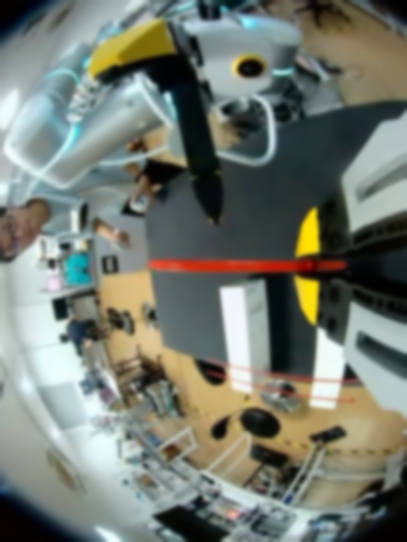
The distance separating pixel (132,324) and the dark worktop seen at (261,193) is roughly 2.1 m.
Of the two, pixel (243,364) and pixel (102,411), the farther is pixel (102,411).
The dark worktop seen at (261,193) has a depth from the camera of 0.5 m.
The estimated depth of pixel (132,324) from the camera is 2.1 m.
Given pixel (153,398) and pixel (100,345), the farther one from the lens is pixel (100,345).
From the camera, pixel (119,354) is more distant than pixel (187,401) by 1.5 m.
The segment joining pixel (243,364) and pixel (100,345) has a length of 4.9 m.
